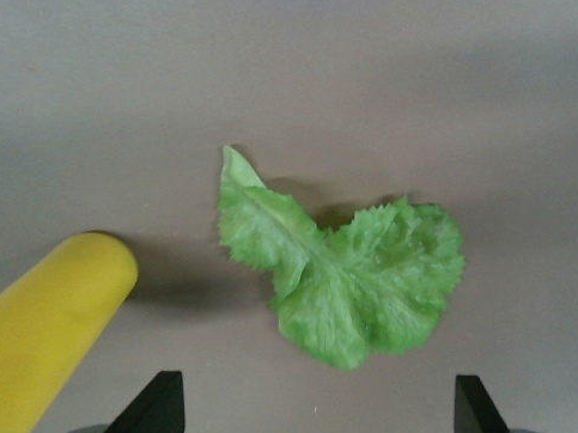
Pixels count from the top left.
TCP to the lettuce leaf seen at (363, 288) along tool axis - 12 centimetres
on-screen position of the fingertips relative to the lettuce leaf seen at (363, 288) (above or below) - below
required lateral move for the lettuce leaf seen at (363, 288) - right
